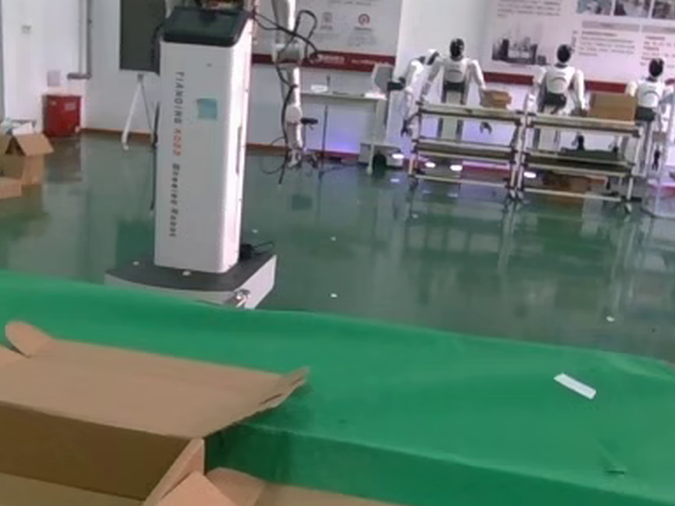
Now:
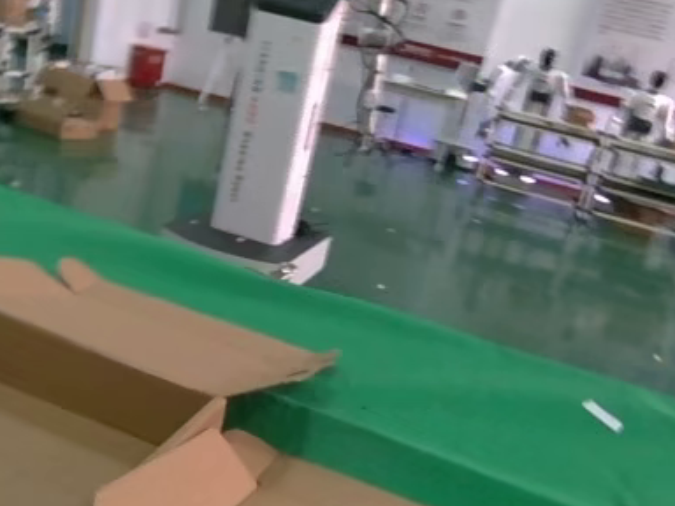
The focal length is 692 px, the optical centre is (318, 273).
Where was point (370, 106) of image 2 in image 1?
[294, 120]
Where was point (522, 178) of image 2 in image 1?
[452, 167]
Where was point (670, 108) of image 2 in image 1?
[580, 78]
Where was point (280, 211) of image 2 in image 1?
[222, 238]
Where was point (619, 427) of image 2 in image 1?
[593, 394]
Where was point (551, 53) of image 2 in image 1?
[459, 43]
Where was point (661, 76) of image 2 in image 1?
[567, 49]
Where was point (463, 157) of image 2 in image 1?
[392, 156]
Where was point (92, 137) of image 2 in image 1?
[17, 195]
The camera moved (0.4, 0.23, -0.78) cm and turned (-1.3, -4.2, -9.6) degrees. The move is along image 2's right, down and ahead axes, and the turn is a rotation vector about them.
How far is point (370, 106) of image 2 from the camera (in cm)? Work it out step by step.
Match in image 1: (294, 120)
Lens distortion: small
Corrected for the turn = (294, 120) rotated by (1.3, 4.2, 9.6) degrees = (372, 106)
Disparity in x = 372 - 370 = 2 px, too small to triangulate
Depth by eye ≈ 612.0 cm
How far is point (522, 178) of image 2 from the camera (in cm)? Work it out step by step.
Match in image 1: (452, 167)
Lens distortion: small
Corrected for the turn = (452, 167) rotated by (1.3, 4.2, 9.6) degrees = (523, 178)
Disparity in x = 523 - 522 = 1 px, too small to triangulate
Depth by eye ≈ 597.3 cm
